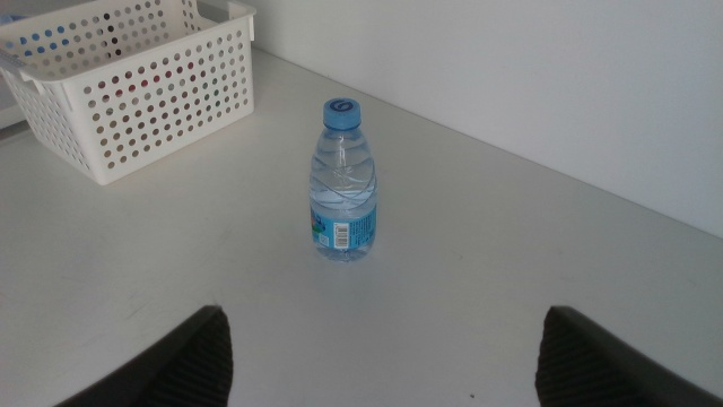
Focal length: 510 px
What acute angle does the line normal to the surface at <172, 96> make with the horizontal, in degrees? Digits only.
6
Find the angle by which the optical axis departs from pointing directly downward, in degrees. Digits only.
51
